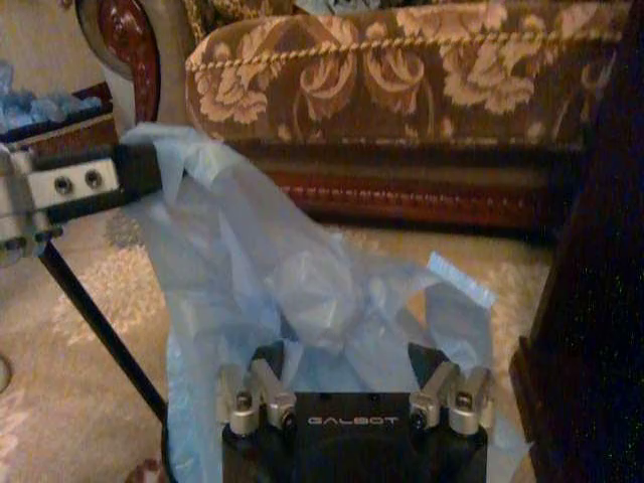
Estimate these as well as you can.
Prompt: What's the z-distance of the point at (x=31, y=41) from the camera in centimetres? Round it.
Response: 177cm or so.

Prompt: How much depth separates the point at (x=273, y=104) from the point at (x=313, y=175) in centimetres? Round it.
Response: The point at (x=313, y=175) is 15cm farther back.

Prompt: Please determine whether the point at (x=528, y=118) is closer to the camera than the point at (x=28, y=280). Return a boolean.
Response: true

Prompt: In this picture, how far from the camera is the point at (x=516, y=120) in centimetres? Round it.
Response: Roughly 71cm from the viewpoint.

